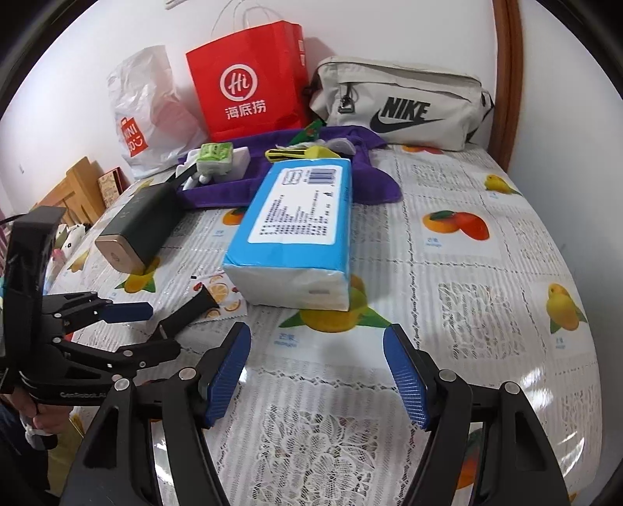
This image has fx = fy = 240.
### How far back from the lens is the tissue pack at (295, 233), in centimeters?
Looks like 17.1 cm.

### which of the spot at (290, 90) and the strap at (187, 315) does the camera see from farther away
The more distant is the spot at (290, 90).

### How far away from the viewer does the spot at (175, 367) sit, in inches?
6.6 in.

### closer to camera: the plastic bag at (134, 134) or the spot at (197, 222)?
Looks like the spot at (197, 222).

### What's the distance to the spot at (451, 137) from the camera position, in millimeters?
The depth is 367 mm.

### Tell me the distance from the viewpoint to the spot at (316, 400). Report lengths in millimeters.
Maybe 144 mm.

